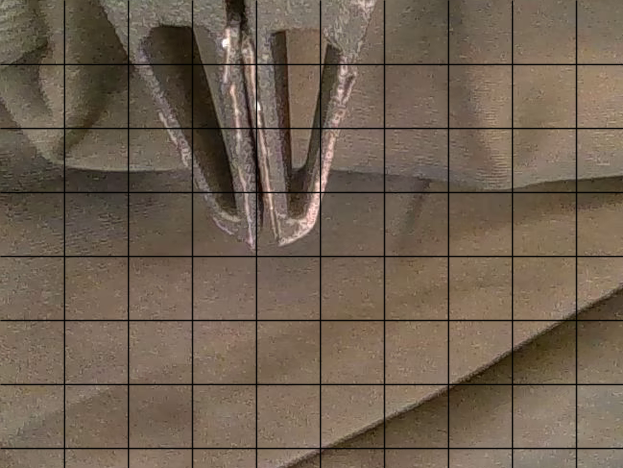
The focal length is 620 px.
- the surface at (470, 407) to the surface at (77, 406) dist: 12.2 cm
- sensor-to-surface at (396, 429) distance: 20.0 cm
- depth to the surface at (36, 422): 18.3 cm
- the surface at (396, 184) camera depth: 19.3 cm
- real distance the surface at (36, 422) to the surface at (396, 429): 11.0 cm
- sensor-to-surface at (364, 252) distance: 19.3 cm
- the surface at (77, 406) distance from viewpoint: 18.5 cm
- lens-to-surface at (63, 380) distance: 18.3 cm
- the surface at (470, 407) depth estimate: 19.9 cm
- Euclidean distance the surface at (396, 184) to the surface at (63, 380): 11.6 cm
